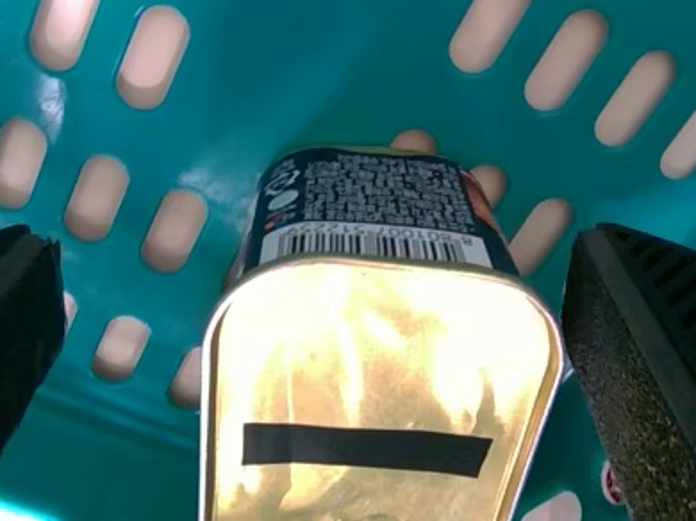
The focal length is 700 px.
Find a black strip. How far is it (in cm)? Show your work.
Location: (268, 443)
Edges: (243, 442), (485, 456)
Span in the image = sqrt((485 - 243)**2 + (456 - 442)**2) = 242 px
Actual span ~ 4.1 cm
Depth = focal length * actual span / span in the image = 700 * 4.1 / 242 = 11.9 cm
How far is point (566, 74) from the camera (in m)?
0.141
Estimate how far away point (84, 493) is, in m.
0.166
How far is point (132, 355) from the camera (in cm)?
16.9
